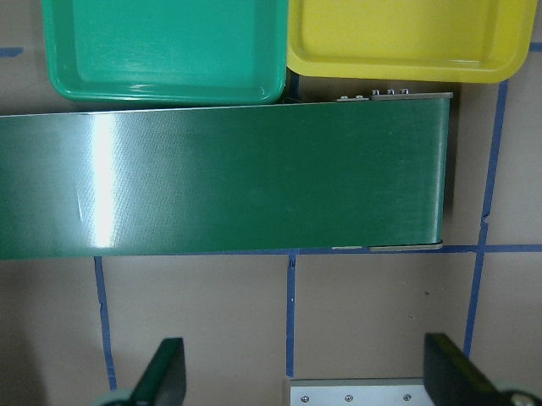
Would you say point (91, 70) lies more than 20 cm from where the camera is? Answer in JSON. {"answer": true}
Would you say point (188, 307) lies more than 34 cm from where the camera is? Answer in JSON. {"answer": true}
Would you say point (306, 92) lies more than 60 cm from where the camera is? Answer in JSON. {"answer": false}
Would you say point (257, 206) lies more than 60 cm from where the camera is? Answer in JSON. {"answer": false}
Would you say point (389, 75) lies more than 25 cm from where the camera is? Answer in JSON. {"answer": true}
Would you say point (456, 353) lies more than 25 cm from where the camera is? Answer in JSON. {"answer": false}
